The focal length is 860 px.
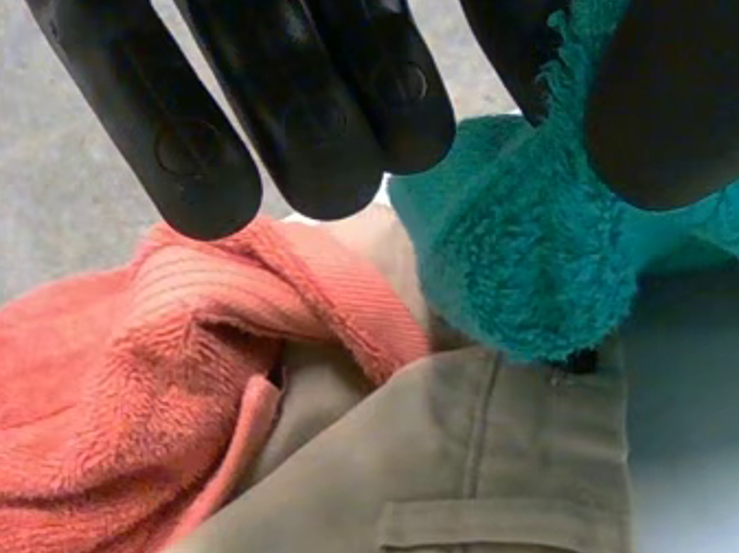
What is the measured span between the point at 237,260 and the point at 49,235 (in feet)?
1.155

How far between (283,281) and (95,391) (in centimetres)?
6.6

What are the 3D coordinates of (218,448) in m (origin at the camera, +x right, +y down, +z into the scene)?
(-0.046, 0.053, 0.273)

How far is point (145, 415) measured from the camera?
0.262 meters

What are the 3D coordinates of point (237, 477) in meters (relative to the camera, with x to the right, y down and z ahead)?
(-0.040, 0.061, 0.269)

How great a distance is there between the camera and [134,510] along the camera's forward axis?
0.865 feet

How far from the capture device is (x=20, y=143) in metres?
0.567

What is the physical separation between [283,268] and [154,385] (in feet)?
0.176

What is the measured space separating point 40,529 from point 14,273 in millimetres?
378

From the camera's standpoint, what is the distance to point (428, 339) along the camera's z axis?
0.270 meters

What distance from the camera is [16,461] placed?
0.860ft

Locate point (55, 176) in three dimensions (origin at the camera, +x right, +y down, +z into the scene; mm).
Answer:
(-206, -67, 579)

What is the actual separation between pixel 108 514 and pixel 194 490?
25 mm

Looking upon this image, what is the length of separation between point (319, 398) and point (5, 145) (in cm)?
38.0

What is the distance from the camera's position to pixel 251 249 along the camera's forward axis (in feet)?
0.951

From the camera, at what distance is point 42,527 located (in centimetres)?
25.8

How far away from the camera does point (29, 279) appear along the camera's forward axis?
60.0 cm

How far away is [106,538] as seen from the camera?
262mm
